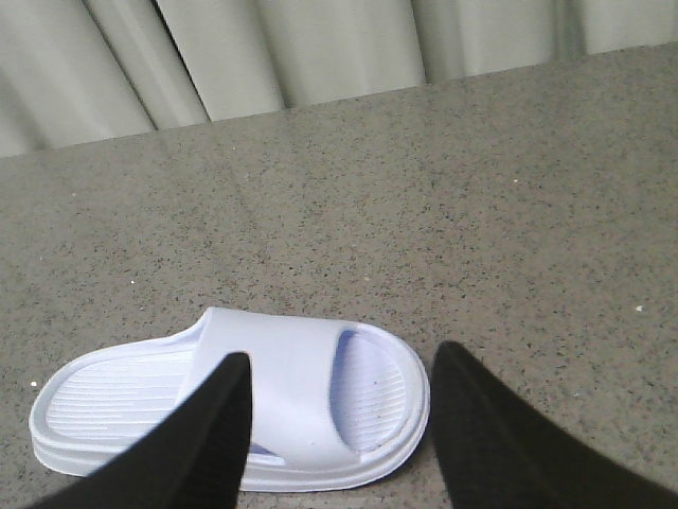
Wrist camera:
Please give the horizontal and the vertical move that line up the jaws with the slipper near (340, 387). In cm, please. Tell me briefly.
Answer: That's 0.0 centimeters left and 10.1 centimeters down.
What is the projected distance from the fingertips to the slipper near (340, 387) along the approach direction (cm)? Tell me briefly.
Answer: Roughly 13.8 centimeters.
